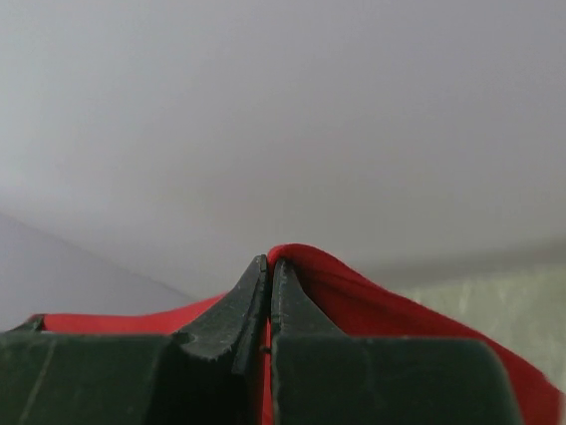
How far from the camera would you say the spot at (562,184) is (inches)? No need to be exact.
16
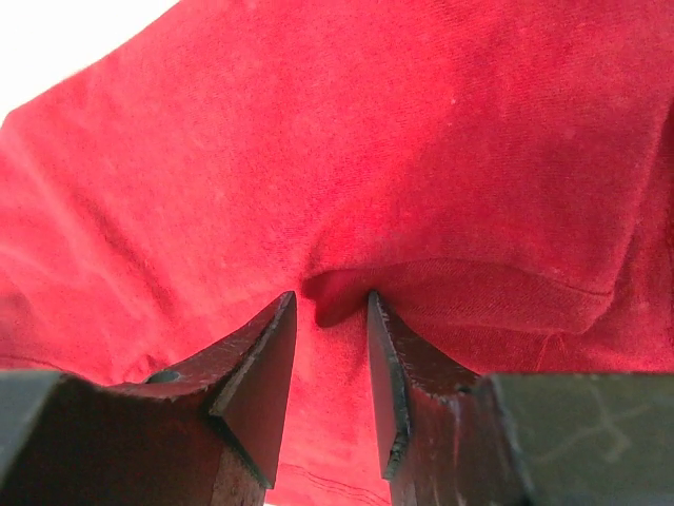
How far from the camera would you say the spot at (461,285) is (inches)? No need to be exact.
5
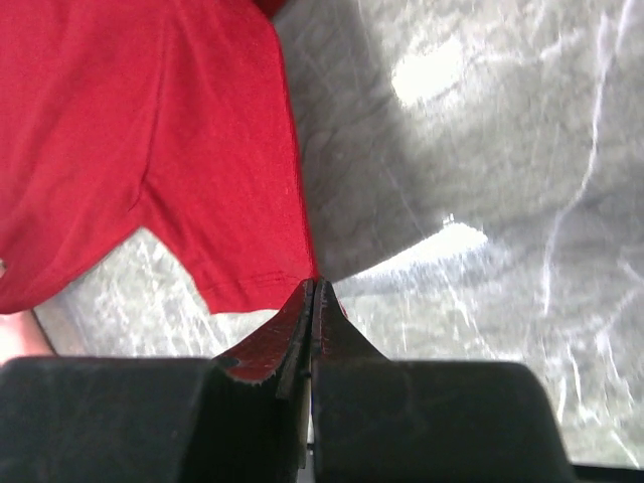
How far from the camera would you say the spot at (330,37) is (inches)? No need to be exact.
7
